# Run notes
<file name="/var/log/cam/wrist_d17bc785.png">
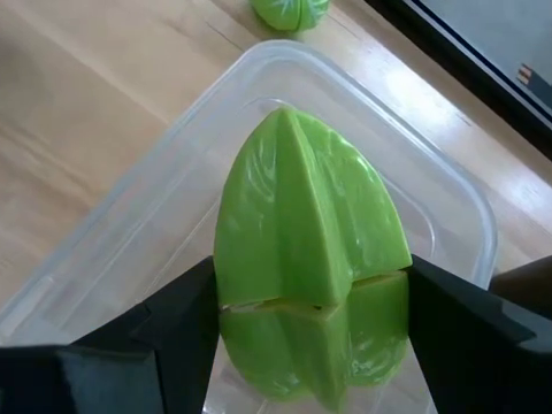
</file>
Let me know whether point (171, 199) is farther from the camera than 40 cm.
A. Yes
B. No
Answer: B
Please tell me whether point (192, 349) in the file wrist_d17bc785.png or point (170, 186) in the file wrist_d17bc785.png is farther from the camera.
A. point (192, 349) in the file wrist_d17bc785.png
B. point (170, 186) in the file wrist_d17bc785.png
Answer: B
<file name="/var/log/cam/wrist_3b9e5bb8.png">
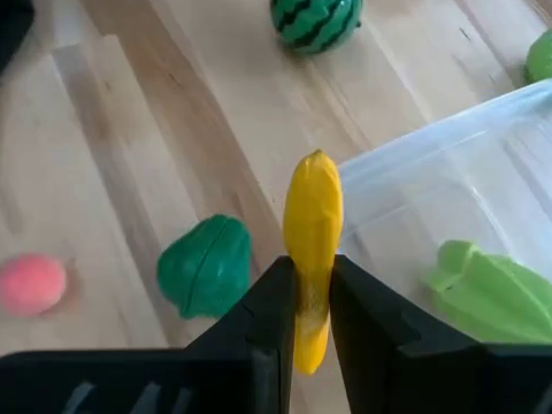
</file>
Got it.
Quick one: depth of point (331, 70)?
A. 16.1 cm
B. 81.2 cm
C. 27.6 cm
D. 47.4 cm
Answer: C
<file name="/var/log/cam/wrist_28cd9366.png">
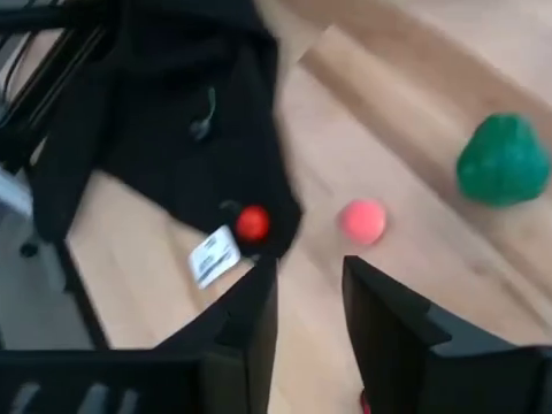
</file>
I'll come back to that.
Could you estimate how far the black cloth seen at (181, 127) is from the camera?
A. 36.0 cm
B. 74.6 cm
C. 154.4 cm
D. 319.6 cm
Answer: A
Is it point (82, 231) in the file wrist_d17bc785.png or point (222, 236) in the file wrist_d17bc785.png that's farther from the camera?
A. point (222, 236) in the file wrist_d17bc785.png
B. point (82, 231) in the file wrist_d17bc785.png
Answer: B
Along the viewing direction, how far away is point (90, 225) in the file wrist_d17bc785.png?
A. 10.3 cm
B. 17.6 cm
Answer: B
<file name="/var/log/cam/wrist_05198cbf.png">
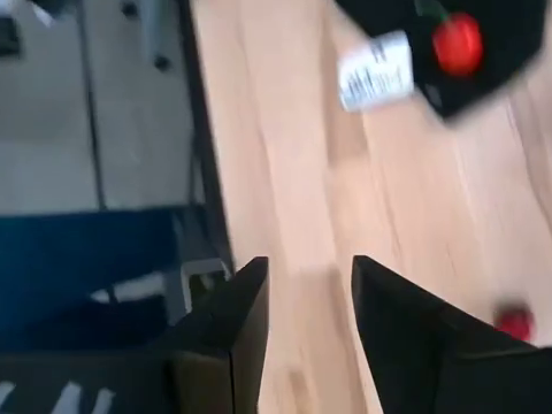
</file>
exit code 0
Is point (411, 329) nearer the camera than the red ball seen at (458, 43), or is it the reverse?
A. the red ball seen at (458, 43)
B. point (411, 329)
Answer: B
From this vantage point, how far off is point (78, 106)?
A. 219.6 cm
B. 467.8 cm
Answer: A
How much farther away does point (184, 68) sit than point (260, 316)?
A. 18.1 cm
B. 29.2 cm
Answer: B
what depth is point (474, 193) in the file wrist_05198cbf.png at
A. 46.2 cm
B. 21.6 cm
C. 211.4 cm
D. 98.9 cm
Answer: B
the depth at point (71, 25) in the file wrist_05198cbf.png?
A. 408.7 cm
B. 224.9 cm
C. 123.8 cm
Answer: B
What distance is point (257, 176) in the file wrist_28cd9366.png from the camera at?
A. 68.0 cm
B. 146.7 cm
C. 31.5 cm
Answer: C
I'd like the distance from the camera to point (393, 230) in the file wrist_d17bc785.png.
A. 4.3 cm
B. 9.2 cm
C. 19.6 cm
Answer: B
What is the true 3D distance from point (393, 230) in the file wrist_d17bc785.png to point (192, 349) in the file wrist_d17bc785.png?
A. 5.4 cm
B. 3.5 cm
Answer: A
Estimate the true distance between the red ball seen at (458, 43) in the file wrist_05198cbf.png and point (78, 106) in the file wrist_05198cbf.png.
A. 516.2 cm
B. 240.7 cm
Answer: B
